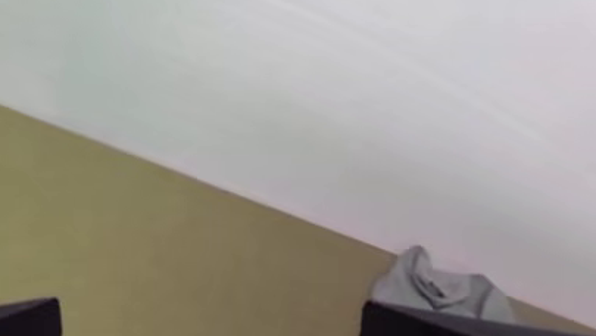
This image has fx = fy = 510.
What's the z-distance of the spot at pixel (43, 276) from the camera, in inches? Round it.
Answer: 15 inches
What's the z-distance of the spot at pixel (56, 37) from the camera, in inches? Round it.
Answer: 18 inches
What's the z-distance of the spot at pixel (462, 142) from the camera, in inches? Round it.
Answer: 23 inches
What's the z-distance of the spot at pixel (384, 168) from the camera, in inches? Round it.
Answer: 23 inches
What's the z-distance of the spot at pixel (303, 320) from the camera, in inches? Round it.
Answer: 20 inches
